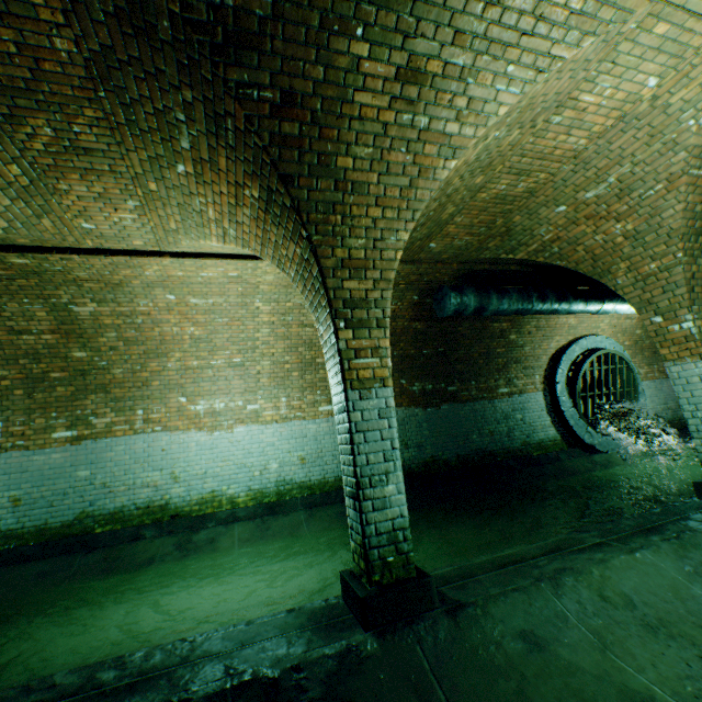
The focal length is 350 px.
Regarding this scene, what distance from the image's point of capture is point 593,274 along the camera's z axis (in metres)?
5.61

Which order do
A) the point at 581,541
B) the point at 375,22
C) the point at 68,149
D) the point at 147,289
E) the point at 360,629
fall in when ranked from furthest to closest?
1. the point at 147,289
2. the point at 581,541
3. the point at 68,149
4. the point at 360,629
5. the point at 375,22

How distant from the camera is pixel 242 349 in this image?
7457mm

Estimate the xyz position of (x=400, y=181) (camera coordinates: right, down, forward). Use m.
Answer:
(0.45, -1.53, 3.18)

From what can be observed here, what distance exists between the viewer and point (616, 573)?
123 inches

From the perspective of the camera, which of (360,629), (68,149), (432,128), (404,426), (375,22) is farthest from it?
(404,426)

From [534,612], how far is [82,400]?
25.2ft

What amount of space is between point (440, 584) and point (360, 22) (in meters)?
4.54

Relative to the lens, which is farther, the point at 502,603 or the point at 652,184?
the point at 652,184

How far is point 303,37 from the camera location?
2418 millimetres

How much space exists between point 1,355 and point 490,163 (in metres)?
8.37

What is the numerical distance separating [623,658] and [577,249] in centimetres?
513

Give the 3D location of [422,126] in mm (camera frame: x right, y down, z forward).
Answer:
(614, -1916, 2998)

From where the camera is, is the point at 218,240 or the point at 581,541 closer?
the point at 581,541

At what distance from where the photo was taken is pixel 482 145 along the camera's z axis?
11.6 ft

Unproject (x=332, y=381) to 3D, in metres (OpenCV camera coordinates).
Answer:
(-0.18, 0.29, 3.40)

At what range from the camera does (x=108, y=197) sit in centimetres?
403

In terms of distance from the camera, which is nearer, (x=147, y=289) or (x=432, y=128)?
(x=432, y=128)

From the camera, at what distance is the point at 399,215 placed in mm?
3283

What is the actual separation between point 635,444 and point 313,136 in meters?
12.5

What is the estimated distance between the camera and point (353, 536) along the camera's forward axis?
3100mm

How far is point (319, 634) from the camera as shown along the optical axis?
264cm

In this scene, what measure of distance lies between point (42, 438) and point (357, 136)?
7.45 metres
